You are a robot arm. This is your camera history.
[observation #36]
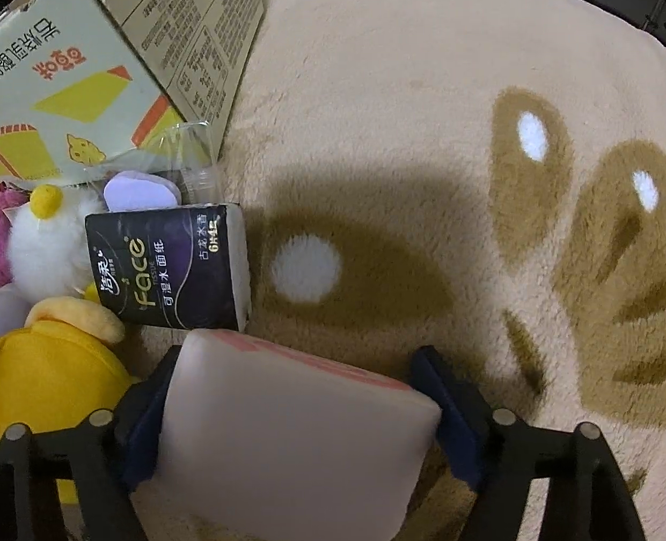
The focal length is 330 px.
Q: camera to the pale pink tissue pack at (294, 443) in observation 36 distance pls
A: Approx. 0.074 m
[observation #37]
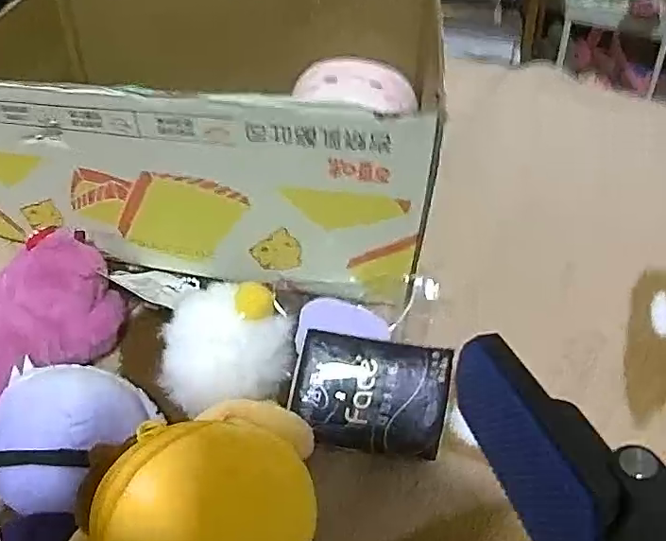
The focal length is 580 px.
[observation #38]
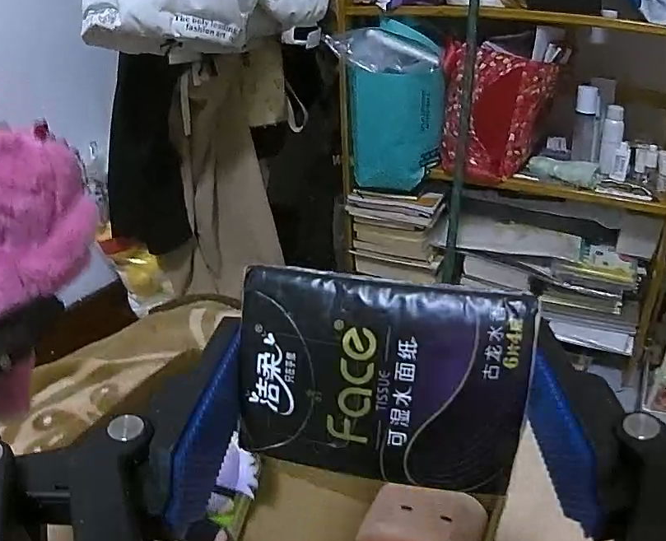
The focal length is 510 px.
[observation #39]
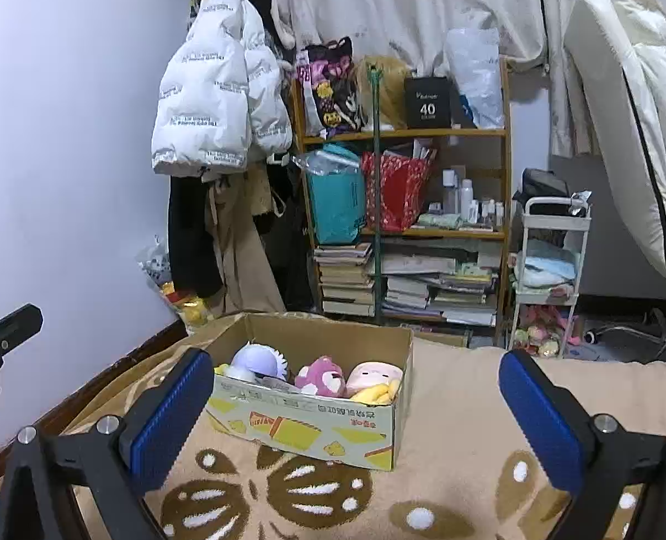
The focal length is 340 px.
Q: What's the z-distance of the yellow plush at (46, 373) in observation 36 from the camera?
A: Approx. 0.082 m
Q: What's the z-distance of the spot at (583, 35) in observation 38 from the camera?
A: Approx. 0.945 m
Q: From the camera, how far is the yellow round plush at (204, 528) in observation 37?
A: Approx. 0.176 m
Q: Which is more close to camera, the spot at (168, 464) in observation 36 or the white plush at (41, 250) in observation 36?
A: The spot at (168, 464) in observation 36
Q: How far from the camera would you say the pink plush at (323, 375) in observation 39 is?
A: Approx. 0.410 m
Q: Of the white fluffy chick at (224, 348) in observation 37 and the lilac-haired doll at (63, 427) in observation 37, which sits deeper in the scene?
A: The white fluffy chick
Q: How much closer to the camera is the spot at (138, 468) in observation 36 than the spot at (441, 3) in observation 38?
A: 0.793 m
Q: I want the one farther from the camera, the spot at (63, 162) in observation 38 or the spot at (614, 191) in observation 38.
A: The spot at (614, 191) in observation 38
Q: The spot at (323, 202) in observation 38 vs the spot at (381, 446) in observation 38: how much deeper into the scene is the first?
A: Approx. 1.079 m
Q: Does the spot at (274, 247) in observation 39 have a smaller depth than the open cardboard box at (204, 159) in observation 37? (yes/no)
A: No
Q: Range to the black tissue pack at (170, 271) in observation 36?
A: Approx. 0.107 m
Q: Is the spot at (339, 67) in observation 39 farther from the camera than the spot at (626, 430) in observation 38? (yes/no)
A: Yes
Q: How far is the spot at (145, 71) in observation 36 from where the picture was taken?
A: Approx. 0.082 m
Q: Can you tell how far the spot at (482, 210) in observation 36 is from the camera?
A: Approx. 0.119 m
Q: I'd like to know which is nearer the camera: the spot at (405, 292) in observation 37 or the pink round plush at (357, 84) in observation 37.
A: The spot at (405, 292) in observation 37
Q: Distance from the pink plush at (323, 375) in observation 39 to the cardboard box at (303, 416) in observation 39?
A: Approx. 0.086 m
